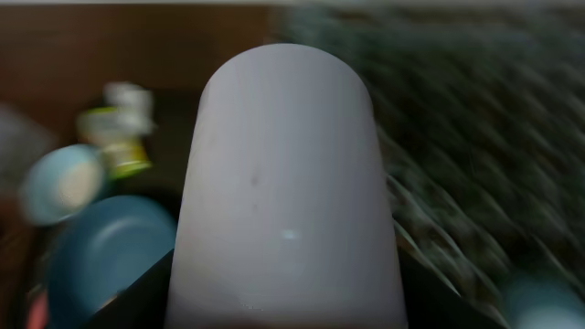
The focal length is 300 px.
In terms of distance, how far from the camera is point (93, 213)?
1.411 ft

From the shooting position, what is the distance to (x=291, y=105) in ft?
0.266

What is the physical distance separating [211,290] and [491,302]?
39.4 cm

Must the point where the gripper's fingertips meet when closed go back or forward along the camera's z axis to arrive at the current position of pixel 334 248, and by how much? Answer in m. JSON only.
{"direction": "back", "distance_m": 0.029}

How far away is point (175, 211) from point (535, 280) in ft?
1.562

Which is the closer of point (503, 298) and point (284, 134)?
point (284, 134)

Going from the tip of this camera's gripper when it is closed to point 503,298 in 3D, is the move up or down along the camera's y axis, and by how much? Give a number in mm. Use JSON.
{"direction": "down", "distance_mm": 120}

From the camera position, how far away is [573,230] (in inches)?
13.79

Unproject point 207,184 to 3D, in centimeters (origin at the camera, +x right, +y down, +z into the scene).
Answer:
(-2.1, 0.5, 7.7)

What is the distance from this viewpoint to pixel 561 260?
0.341m

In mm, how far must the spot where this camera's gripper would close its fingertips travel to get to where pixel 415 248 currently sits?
330

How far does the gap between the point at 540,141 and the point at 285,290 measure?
0.464 meters

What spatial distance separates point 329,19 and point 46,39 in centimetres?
63.2

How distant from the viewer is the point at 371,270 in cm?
6.9

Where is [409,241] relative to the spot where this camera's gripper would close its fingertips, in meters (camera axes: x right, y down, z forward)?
(0.154, 0.067, 0.286)

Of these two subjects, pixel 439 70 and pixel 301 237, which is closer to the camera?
pixel 301 237

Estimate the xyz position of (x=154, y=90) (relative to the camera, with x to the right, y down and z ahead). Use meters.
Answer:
(-0.251, -0.135, 0.547)

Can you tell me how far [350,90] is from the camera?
9.3cm

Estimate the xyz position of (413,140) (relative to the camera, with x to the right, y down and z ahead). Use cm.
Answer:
(17.6, -3.2, 42.1)

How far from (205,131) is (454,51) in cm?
45.7

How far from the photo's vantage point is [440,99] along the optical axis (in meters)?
0.428

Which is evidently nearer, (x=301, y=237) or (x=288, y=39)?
(x=301, y=237)

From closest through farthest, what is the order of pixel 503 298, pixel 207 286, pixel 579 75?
1. pixel 207 286
2. pixel 503 298
3. pixel 579 75

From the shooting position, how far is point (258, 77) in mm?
88

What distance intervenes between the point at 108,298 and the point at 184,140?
10.25 inches

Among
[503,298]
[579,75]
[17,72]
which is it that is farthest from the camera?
[17,72]

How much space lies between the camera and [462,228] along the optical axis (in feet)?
1.220
